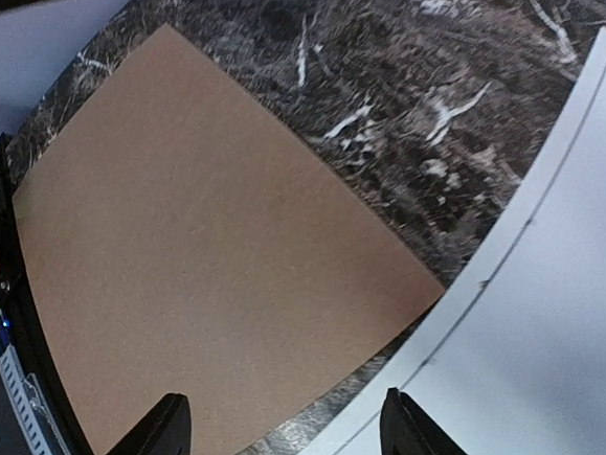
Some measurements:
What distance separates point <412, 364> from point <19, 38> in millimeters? 614
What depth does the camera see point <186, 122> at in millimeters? 292
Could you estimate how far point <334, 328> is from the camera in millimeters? 209
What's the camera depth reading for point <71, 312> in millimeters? 275
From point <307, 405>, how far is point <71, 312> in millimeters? 230
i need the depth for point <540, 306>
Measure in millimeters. 177
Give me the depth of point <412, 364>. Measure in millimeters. 188
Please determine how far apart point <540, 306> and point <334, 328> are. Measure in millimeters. 127
